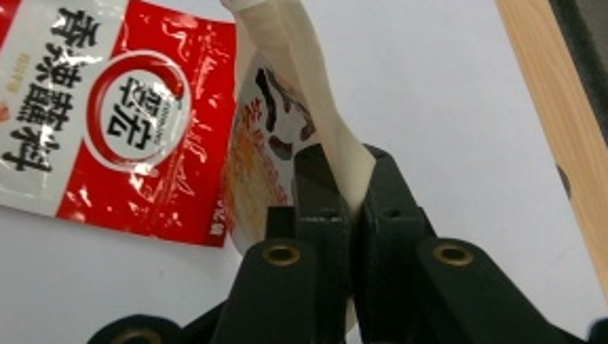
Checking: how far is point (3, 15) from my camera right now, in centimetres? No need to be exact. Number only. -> 27
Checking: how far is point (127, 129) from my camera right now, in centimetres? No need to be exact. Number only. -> 29
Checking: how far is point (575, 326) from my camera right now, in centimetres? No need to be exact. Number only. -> 37
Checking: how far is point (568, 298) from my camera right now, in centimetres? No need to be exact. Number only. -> 37
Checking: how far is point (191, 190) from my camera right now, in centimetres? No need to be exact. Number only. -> 29
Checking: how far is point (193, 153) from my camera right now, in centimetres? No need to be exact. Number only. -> 29
